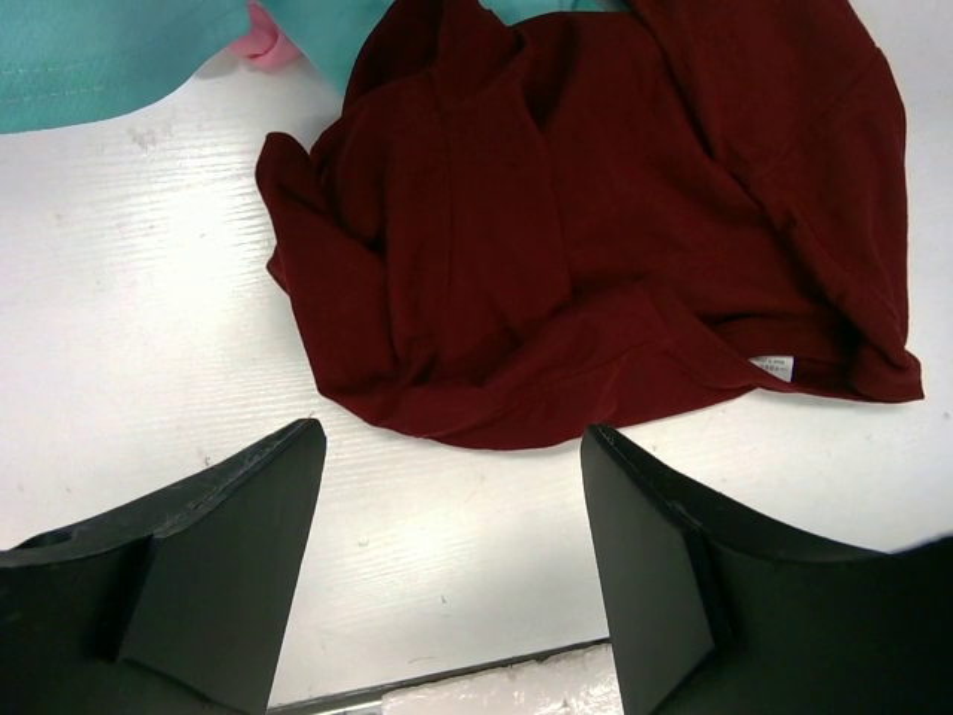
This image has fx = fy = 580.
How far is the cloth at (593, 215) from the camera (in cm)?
29.9
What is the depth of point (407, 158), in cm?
25.9
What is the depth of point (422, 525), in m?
0.34
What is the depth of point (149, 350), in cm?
32.1
